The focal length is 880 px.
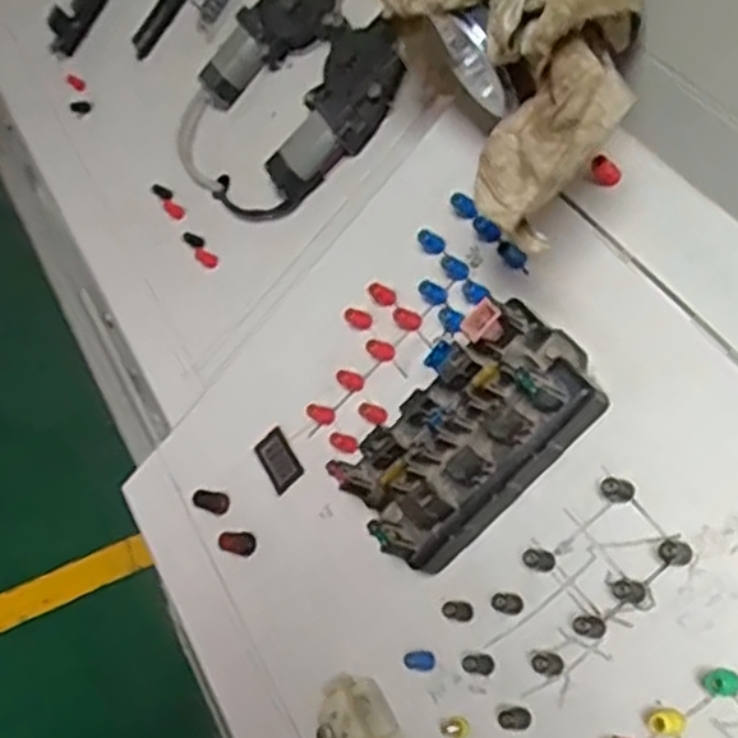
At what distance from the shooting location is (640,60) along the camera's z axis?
512 mm

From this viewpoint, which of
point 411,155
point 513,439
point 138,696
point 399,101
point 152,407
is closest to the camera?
point 513,439

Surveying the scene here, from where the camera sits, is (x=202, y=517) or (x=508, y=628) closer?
(x=508, y=628)

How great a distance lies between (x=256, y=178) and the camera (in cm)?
75.6

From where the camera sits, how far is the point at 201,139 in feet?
2.744

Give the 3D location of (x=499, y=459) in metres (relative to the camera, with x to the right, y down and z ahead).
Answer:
(0.077, 0.053, 0.513)

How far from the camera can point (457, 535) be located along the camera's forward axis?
1.702 feet

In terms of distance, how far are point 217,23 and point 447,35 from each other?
0.409 m

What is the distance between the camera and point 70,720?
5.406 ft

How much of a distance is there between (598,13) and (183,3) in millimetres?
611

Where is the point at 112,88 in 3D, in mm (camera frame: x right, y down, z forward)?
(-274, -297, 964)

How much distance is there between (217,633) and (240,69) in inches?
19.83

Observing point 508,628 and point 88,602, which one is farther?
point 88,602

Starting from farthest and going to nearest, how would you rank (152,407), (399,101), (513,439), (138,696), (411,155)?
(138,696) > (152,407) > (399,101) > (411,155) > (513,439)

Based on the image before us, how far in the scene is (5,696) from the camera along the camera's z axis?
1642 mm

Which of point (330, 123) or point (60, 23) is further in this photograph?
point (60, 23)

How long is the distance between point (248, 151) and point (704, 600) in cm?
52.3

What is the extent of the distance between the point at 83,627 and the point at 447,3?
4.983ft

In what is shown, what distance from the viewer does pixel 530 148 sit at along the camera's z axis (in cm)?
45.5

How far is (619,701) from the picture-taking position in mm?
459

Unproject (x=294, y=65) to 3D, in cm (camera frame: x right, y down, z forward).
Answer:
(-6.6, -26.2, 79.5)

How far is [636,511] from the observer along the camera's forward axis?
48.6cm

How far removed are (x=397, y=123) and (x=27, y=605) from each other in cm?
137.9
